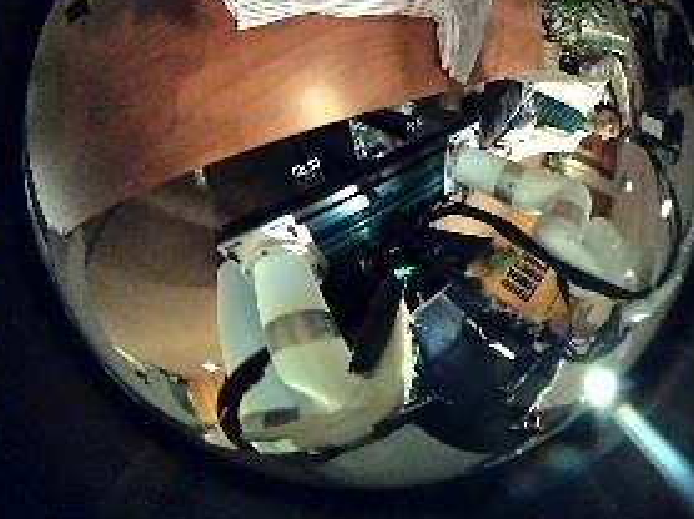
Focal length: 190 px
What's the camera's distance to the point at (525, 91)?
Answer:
40.6 centimetres
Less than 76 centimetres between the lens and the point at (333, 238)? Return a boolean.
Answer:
true
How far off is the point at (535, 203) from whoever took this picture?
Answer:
24.8 centimetres
